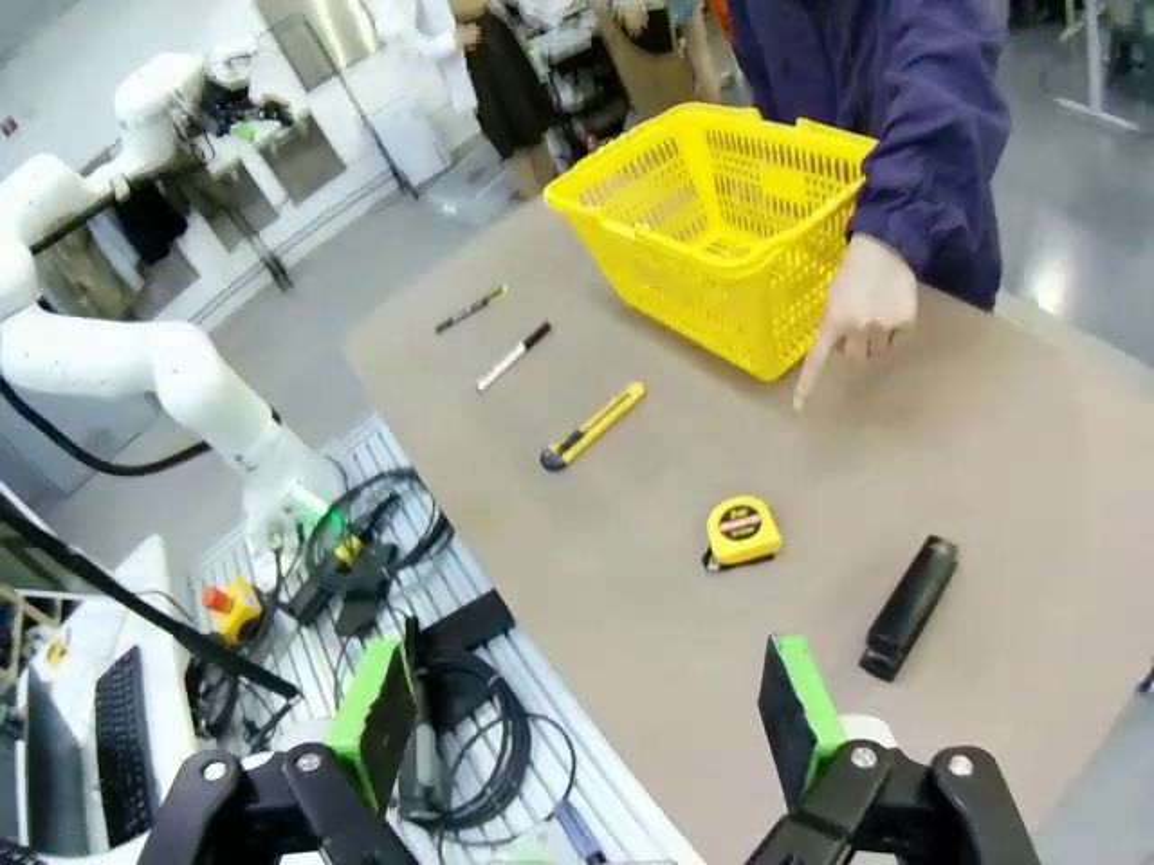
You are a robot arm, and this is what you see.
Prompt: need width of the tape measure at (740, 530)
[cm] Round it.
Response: 7

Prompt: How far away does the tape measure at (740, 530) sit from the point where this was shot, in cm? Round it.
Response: 56

